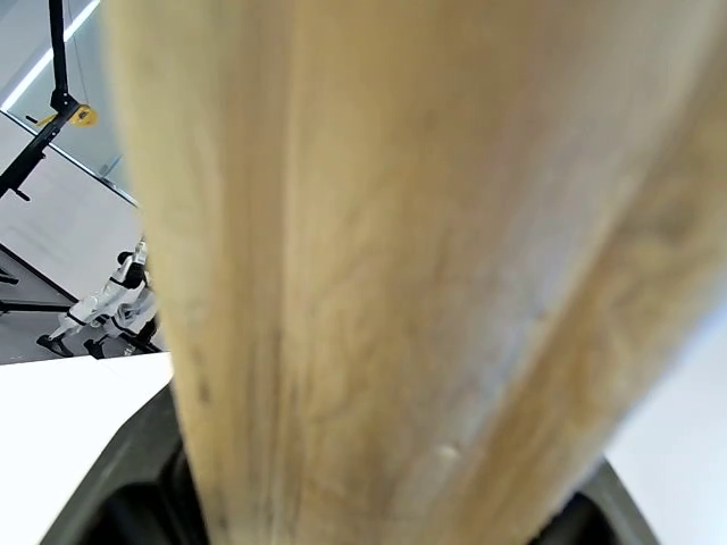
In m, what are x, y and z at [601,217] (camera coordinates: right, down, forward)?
(0.044, -0.015, 0.065)

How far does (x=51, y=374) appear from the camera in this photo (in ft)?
2.023

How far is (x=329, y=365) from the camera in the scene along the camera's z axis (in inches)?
2.36

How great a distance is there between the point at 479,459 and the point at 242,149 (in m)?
0.070

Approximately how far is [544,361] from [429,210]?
0.034 m

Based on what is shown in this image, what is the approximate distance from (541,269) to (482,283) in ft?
0.036

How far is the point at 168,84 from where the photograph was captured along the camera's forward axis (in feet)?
0.226

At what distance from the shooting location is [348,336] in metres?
0.060

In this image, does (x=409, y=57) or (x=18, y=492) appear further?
(x=18, y=492)

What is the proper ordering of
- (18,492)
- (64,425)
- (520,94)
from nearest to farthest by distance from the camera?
(520,94) < (18,492) < (64,425)

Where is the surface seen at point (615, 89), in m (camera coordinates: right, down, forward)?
(0.044, -0.037, 0.061)

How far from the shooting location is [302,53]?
61mm

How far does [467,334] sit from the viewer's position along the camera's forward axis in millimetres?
60

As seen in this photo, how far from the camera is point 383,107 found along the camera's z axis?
6.0cm

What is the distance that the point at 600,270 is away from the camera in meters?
0.066

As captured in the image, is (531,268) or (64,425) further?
(64,425)

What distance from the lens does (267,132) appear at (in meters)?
0.063

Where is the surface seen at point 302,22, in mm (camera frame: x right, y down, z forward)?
(-11, -49, 61)

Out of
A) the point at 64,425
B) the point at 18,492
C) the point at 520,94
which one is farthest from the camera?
the point at 64,425

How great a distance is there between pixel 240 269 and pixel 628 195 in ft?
0.245

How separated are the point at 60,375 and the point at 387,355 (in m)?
0.807

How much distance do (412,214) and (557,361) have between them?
37 millimetres

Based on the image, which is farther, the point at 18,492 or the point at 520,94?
the point at 18,492
